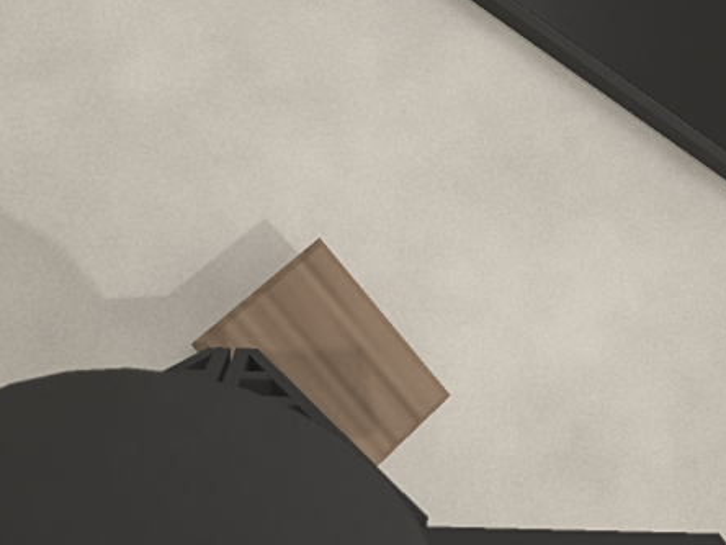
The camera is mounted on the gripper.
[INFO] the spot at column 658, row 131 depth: 18.2 centimeters.
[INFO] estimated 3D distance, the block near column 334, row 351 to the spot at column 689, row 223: 10.3 centimeters.
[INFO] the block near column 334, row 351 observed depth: 13.3 centimeters.
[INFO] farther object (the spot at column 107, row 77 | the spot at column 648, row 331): The spot at column 648, row 331.
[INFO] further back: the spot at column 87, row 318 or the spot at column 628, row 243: The spot at column 628, row 243.
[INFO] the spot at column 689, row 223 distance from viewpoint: 18.3 centimeters.
